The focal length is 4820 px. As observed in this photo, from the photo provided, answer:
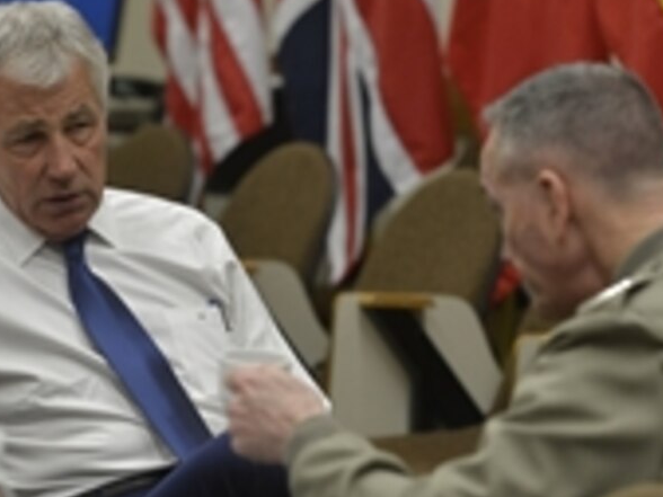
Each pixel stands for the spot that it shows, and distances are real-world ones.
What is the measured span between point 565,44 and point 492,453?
7.09m

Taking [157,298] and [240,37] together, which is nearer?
[157,298]

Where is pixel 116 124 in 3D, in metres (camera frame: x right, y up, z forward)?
(-0.70, 0.40, 15.68)

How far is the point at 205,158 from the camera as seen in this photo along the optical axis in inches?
561

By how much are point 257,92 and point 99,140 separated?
716 centimetres

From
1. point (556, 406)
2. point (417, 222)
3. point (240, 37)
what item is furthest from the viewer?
point (240, 37)

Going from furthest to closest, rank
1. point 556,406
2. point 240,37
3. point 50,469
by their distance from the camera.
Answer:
point 240,37 > point 50,469 > point 556,406

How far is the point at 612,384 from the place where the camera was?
4.62 m

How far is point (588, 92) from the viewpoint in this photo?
4.97 m

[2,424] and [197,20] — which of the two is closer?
[2,424]

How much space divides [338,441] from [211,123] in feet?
30.4

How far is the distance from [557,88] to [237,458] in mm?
787

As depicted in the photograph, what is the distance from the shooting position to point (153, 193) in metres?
13.3

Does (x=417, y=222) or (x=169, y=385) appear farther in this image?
(x=417, y=222)

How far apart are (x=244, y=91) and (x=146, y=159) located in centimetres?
69

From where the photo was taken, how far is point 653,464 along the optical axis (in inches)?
181

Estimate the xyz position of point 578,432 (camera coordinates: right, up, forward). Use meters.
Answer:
(0.24, -0.18, 4.60)

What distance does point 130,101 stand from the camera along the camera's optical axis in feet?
52.6

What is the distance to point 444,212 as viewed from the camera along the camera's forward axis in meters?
11.1

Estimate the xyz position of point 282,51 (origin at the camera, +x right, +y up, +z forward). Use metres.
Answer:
(-0.14, 0.56, 13.59)

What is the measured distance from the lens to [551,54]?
1191 cm

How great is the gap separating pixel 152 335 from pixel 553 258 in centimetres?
197

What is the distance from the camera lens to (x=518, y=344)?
9.61 m
